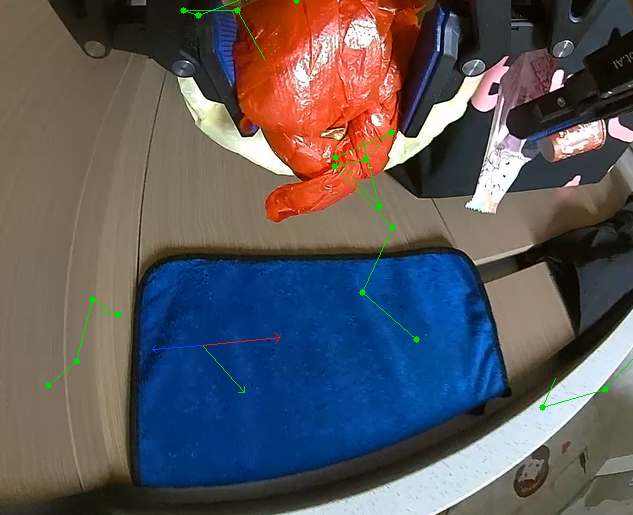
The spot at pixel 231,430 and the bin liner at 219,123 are 242 millimeters apart.
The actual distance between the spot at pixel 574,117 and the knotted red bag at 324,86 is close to 130 millimeters.
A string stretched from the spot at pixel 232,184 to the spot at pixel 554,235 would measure 496 millimeters.
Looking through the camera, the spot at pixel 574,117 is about 108 millimeters away.
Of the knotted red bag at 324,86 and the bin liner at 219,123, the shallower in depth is the knotted red bag.
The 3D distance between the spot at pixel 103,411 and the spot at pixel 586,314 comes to 581 millimeters.
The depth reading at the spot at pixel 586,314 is 330 millimeters.
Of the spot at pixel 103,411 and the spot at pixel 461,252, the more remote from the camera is the spot at pixel 461,252.
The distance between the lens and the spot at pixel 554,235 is 418 millimeters.
